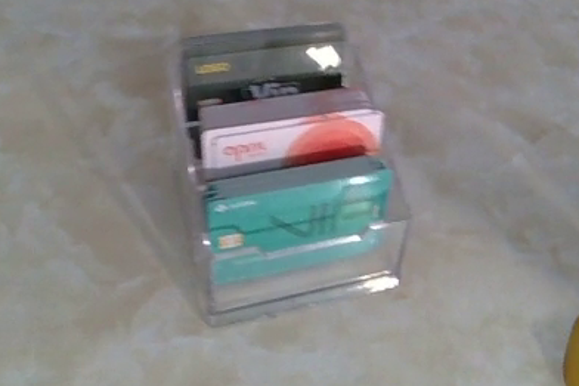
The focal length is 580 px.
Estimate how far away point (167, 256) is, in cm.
30.4
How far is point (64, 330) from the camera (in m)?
0.276
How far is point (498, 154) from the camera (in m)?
0.372
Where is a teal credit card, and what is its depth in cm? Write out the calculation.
Position in the image: (287, 219)
Endpoints: (210, 234), (386, 204)
Size in the image = √((386 − 210)² + (234 − 204)²) = 179 px
True size ≈ 9.0 cm
Distance from the camera = focal length × true size ÷ size in the image = 580 × 9.0 ÷ 179 = 29.2 cm
